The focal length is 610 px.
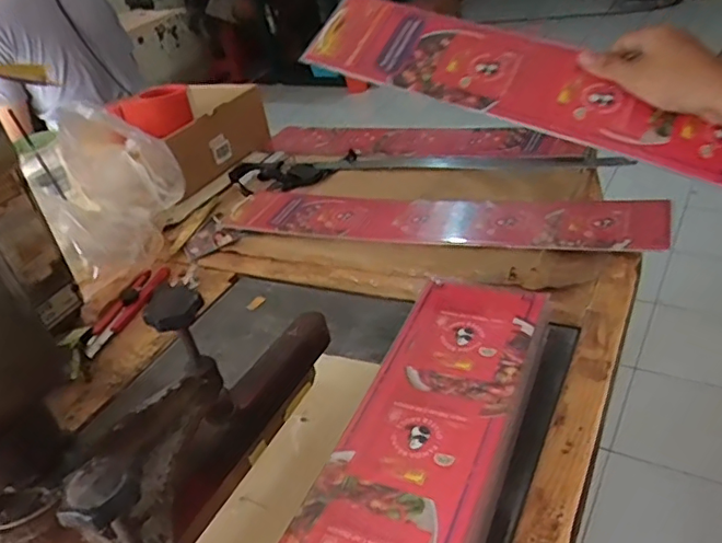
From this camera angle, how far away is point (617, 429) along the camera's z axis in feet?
5.596

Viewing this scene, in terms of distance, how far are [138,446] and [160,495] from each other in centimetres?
3.5

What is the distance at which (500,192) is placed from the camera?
0.858 metres

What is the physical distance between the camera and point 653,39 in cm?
53.6

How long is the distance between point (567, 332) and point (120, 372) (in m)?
0.451

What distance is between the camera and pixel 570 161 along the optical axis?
2.757 feet

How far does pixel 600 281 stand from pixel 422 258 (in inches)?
7.42

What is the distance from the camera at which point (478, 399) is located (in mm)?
444

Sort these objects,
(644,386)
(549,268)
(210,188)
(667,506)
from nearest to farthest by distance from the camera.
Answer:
1. (549,268)
2. (210,188)
3. (667,506)
4. (644,386)

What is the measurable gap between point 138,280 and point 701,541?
4.120 feet

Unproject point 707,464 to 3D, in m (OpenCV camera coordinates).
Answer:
(0.967, 0.539, 1.697)

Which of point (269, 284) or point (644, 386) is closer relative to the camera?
point (269, 284)

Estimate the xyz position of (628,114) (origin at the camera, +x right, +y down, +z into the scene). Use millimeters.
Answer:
(247, -145, 560)

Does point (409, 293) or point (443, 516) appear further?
point (409, 293)

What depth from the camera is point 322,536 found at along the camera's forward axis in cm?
37.2

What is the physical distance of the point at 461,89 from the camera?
0.566m

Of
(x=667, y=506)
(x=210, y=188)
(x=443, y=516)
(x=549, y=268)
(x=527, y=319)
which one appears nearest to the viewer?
(x=443, y=516)

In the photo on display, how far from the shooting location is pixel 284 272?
0.738m

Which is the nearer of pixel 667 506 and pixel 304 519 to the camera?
pixel 304 519

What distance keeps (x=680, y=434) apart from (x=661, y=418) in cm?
6.7

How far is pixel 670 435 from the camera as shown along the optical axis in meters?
1.720

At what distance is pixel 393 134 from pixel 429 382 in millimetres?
628

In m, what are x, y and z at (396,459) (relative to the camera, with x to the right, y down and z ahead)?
(0.024, 0.127, 0.412)
